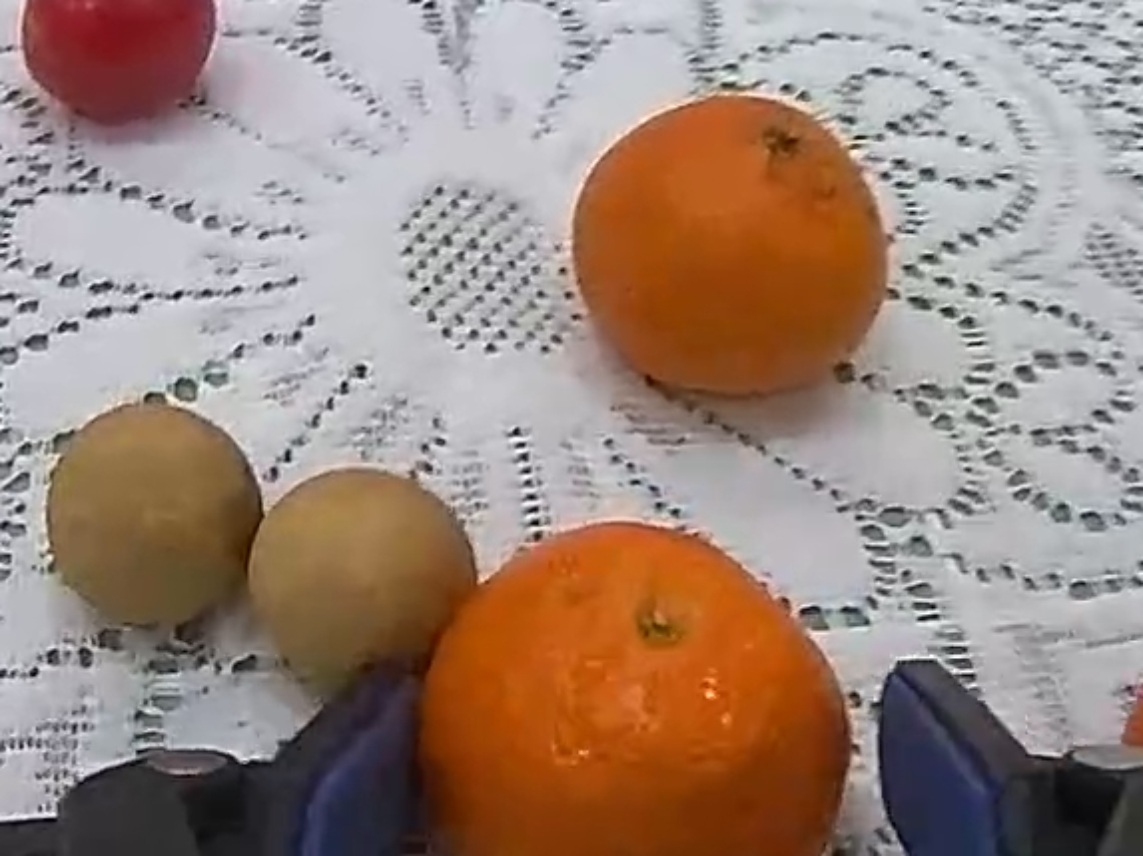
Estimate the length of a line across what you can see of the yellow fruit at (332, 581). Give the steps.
Physical size ≈ 2.5 cm
Endpoints: (256, 608), (465, 535)
Apparent size = sqrt((465 - 256)^2 + (608 - 535)^2) = 221 px
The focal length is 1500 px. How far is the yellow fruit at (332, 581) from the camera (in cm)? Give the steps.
Distance = focal length * physical size / apparent size = 1500 * 2.5 / 221 = 17.0 cm
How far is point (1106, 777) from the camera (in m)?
0.11
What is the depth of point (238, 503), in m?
0.17
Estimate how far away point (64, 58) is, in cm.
22.3
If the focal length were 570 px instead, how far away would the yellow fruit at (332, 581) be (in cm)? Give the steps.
Distance = focal length * physical size / apparent size = 570 * 2.5 / 221 = 6.4 cm
